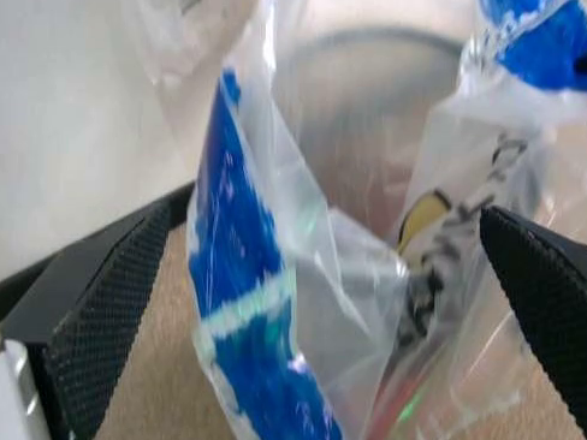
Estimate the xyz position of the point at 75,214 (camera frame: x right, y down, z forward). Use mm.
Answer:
(-314, -6, 560)

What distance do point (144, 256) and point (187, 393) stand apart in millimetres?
419

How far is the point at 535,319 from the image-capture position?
0.098 metres

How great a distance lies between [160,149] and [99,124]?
87 mm

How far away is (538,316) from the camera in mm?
97

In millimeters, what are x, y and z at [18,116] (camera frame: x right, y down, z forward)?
(-334, -95, 470)

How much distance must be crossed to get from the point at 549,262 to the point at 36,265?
2.099 feet

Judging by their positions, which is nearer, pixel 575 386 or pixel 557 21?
pixel 575 386

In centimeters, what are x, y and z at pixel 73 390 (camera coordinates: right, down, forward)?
(-4.4, 2.5, 7.8)

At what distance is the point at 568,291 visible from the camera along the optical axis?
0.086m

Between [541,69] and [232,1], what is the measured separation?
0.387m

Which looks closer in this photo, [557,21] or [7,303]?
[557,21]

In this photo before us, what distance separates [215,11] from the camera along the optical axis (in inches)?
19.51

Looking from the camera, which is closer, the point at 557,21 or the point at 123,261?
the point at 123,261

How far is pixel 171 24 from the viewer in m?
0.443

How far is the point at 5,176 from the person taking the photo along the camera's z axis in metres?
0.493

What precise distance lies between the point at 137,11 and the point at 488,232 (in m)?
0.412

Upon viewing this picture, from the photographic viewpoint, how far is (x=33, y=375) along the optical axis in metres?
0.071

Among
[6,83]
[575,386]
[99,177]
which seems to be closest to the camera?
[575,386]

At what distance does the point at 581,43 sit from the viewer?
22.9 centimetres

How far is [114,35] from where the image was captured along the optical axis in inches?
18.81

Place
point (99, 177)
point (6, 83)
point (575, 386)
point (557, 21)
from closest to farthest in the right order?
point (575, 386) → point (557, 21) → point (6, 83) → point (99, 177)
